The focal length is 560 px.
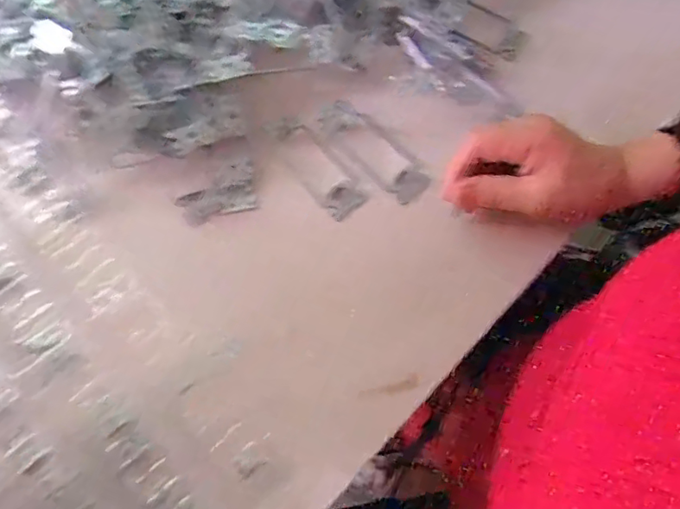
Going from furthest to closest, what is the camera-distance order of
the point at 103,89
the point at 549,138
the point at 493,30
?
1. the point at 493,30
2. the point at 103,89
3. the point at 549,138

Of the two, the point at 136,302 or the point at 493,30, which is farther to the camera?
the point at 493,30

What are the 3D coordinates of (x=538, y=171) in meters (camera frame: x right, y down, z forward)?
(0.144, -0.061, 0.401)

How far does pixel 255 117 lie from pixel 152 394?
228 millimetres

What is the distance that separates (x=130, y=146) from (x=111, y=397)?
0.19 meters

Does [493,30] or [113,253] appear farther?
[493,30]

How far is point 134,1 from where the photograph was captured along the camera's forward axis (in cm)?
44.9

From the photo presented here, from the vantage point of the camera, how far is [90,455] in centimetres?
36.6

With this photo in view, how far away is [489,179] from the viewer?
0.41m

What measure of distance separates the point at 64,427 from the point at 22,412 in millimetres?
29

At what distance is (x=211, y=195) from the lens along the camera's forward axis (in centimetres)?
44.6

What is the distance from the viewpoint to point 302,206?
451 millimetres

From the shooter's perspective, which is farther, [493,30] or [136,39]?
[493,30]

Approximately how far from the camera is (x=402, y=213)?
17.65 inches

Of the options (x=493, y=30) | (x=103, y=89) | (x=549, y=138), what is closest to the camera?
(x=549, y=138)

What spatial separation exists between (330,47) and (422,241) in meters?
0.18

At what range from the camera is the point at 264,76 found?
452 millimetres

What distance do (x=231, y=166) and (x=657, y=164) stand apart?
31.7cm

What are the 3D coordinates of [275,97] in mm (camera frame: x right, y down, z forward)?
(-53, -129, 458)

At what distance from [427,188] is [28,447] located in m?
0.34

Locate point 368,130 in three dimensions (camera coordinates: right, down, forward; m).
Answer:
(0.024, -0.105, 0.467)

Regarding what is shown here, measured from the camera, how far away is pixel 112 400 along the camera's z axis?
14.89 inches

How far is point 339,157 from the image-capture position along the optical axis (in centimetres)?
46.4
